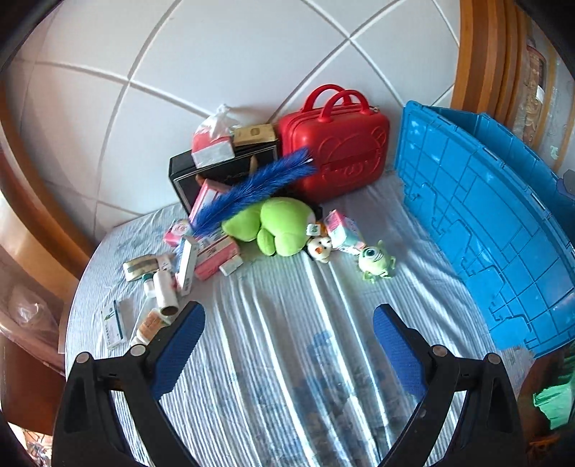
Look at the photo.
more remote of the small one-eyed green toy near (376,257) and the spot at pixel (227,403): The small one-eyed green toy near (376,257)
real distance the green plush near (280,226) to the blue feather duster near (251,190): 0.10 meters
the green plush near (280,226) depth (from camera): 0.46 meters
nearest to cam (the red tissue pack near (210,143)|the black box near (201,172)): The red tissue pack
